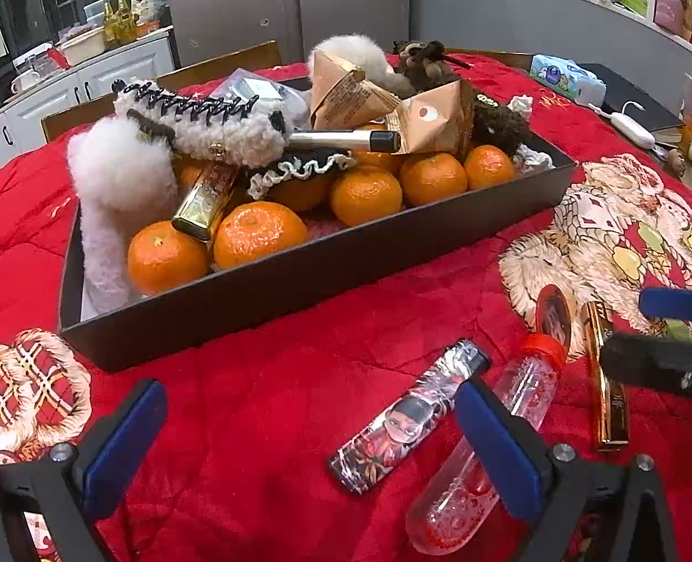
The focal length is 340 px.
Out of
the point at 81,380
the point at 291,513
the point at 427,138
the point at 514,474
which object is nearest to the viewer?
the point at 514,474

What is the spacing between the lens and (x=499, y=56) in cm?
64.2

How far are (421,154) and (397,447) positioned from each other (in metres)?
0.146

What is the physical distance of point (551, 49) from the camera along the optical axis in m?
0.667

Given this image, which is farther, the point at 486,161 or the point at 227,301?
the point at 486,161

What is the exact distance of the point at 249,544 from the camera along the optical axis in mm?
88

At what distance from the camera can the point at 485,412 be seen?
88mm

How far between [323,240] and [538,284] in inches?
4.80

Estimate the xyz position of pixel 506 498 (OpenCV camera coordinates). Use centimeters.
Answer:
(4.3, 5.5, 6.7)

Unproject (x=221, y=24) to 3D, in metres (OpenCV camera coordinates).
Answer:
(-0.380, -0.842, 0.827)

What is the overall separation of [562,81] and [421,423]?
648mm

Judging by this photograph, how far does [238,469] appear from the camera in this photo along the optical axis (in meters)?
0.107

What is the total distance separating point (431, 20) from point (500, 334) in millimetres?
1376

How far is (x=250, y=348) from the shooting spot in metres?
0.142

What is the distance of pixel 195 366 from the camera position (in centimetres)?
13.4

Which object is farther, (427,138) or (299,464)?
(427,138)

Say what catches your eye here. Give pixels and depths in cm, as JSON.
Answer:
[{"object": "red cap", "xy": [545, 349], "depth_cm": 11.9}, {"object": "gold bar-shaped wrapper", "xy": [204, 200], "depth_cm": 14.2}, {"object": "shallow dark rectangular tray", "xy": [310, 276], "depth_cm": 14.1}]

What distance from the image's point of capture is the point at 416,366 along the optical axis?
13.8 centimetres
